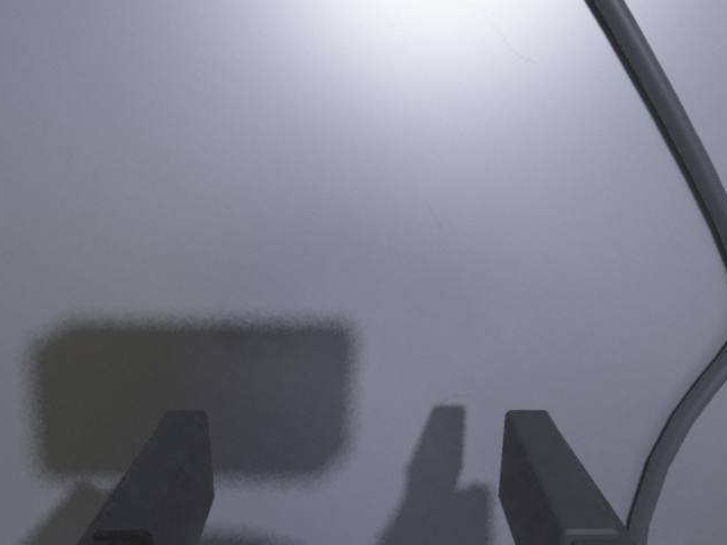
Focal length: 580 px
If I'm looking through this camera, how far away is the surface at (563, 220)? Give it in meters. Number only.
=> 0.155
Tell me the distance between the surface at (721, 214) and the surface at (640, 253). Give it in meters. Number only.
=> 0.021
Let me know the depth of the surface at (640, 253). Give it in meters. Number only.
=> 0.158
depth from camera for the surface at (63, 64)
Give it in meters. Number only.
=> 0.140
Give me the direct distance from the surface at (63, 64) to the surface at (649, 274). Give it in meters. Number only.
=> 0.160
